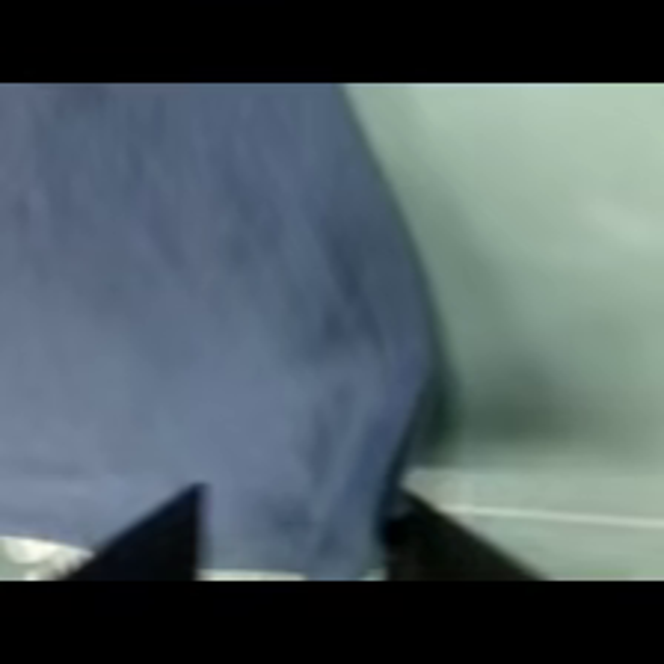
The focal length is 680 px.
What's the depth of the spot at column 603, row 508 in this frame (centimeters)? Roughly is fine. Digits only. 16
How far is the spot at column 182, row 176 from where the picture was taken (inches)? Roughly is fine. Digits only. 7
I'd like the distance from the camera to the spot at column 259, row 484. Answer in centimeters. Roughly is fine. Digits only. 22
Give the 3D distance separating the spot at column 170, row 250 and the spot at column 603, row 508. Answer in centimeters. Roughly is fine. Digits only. 13
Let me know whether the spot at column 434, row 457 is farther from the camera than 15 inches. No.
